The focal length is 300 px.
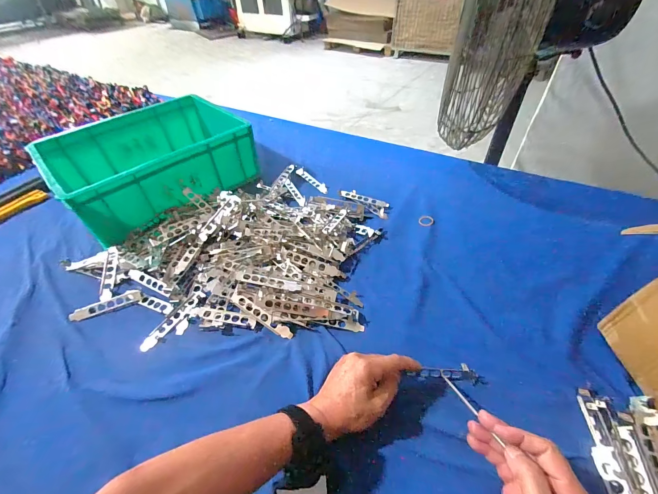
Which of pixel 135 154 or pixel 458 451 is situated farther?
pixel 135 154

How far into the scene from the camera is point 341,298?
1.656ft

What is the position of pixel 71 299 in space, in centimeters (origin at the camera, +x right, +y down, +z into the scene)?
(-47.6, 9.8, 54.5)

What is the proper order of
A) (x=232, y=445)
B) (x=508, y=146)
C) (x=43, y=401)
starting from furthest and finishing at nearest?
(x=508, y=146), (x=43, y=401), (x=232, y=445)

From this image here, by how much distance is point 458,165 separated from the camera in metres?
0.799

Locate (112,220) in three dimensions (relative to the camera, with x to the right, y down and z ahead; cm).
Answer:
(-43.5, -5.4, 59.1)

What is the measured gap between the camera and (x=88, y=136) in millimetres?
723

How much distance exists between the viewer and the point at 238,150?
28.01 inches

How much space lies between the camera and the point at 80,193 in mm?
531

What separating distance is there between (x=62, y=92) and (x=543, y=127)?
6.170 ft

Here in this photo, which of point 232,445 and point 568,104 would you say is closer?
point 232,445

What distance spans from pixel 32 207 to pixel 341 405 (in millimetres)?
928

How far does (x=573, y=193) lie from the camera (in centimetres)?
69.7

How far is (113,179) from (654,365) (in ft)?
2.864

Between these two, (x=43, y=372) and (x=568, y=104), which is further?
(x=568, y=104)

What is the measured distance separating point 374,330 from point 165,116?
0.796m

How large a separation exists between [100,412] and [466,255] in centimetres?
64.1

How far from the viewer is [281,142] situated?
933 millimetres

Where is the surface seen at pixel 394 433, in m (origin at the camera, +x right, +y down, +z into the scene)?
(0.081, 0.230, 0.364)

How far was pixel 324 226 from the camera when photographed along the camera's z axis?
0.603m

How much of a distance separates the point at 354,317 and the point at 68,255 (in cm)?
61.5

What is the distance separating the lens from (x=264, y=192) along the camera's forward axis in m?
0.712

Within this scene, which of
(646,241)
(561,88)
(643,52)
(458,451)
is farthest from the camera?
(561,88)
